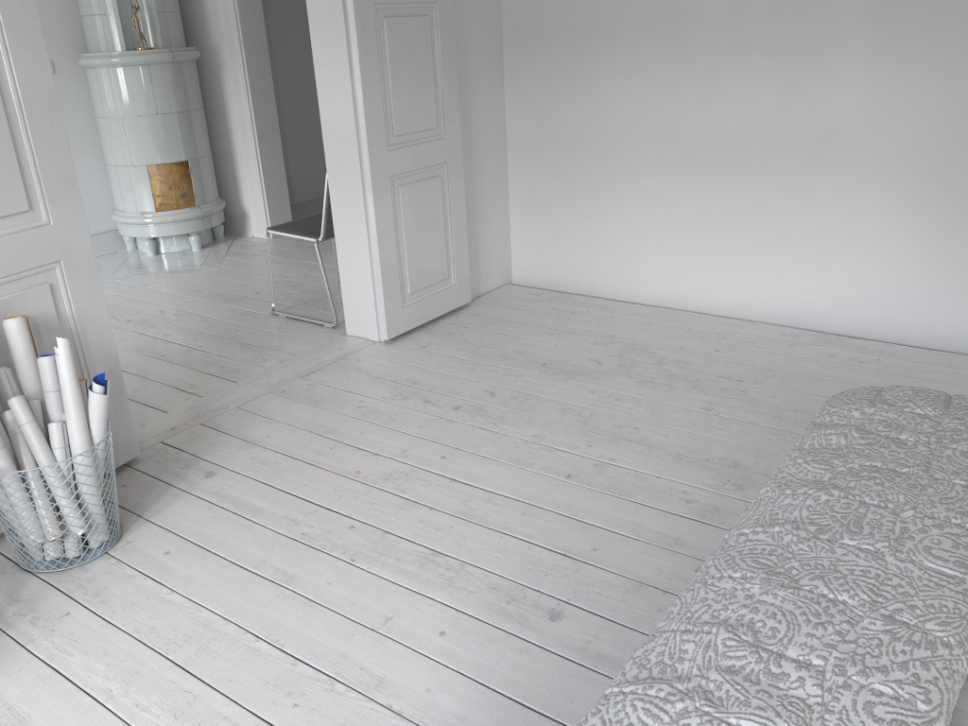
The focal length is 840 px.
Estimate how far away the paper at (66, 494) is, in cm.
246.3
